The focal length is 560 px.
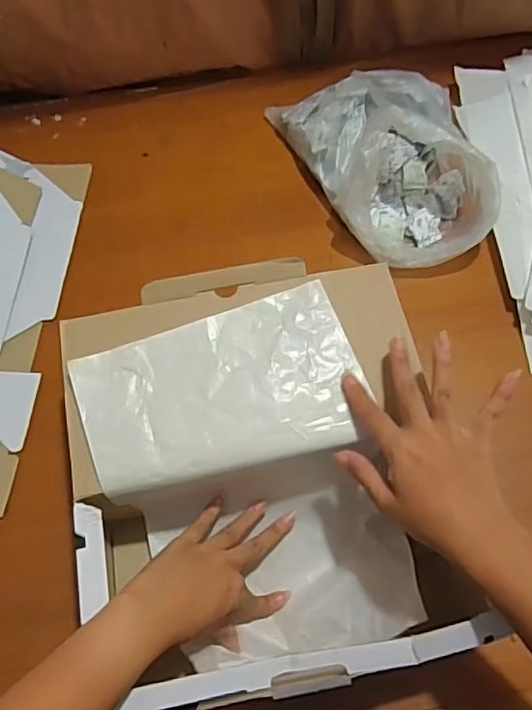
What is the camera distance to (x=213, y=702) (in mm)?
350

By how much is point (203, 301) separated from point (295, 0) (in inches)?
17.15

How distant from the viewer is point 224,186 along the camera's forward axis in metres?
0.67

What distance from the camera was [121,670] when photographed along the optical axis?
0.33 meters

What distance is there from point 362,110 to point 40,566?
0.57 m

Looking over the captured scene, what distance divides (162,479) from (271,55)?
1.948 ft

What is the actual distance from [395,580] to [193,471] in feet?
0.58

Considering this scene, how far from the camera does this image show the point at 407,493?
36.6 cm

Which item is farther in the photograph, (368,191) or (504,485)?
(368,191)

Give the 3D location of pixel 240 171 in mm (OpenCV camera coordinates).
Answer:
(-31, -222, 673)

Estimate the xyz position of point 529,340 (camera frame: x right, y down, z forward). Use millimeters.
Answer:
(261, -14, 557)

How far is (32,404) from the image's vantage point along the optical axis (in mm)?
542

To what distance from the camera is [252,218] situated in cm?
64.9

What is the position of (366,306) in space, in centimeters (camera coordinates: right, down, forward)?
(8.2, -4.0, 45.6)

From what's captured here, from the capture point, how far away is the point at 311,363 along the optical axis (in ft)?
1.44

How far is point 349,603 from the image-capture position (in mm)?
449

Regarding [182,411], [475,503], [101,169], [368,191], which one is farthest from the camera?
[101,169]

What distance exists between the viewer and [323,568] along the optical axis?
1.538ft

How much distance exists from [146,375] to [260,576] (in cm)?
19.4

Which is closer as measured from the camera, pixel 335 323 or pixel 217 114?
pixel 335 323

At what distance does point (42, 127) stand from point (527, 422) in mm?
657

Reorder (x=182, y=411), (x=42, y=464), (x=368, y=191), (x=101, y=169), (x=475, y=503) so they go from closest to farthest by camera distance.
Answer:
(x=475, y=503) → (x=182, y=411) → (x=42, y=464) → (x=368, y=191) → (x=101, y=169)

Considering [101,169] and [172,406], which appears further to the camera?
[101,169]
